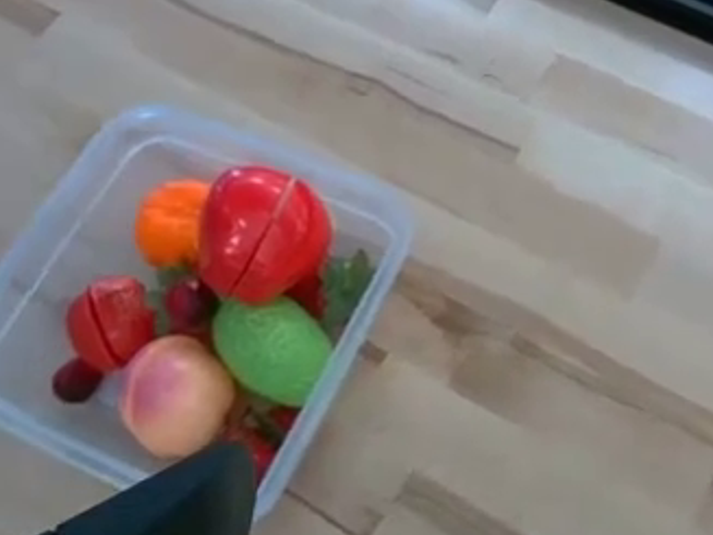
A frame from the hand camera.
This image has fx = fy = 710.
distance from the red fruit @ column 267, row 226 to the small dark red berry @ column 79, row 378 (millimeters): 136
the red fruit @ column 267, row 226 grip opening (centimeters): 6
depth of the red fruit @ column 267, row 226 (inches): 12
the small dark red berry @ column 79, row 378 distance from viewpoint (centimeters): 36
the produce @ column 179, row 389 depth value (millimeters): 324
